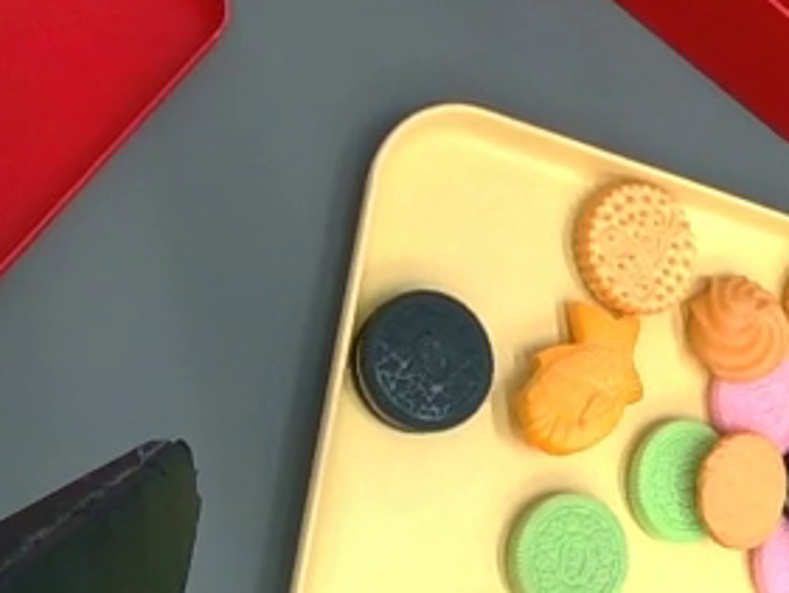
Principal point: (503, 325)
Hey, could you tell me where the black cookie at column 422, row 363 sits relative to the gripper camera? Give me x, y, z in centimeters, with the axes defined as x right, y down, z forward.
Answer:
(-2.5, 1.2, 34.8)
